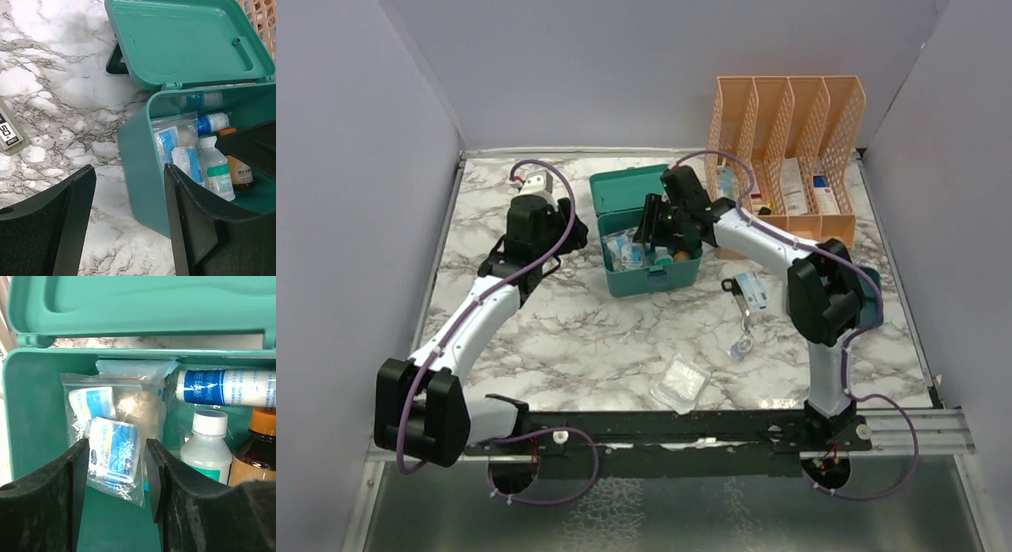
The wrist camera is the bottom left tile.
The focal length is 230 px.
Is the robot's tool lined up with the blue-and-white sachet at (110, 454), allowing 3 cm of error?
No.
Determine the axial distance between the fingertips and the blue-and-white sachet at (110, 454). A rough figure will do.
0.02 m.
